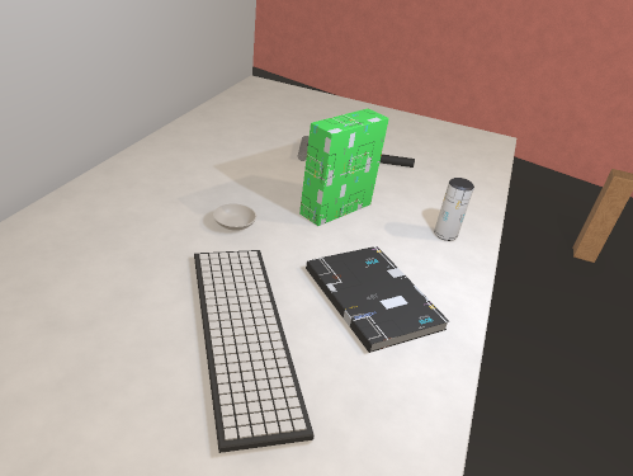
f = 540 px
The distance from the camera to the bowl at pixel (235,216) is 117.1 cm.
From the book at pixel (376,298) to the spot at pixel (225,292) it is 27.2 cm.
The photo places the book at pixel (376,298) at a depth of 97.2 cm.
The range from the camera to the keyboard at pixel (247,354) is 82.5 cm.
A string stretched from the bowl at pixel (235,216) to the can at pixel (453,208) would measure 46.9 cm.
The camera sees the can at pixel (453,208) at a depth of 115.4 cm.
The range from the camera to the spot at pixel (187,314) is 90.6 cm.
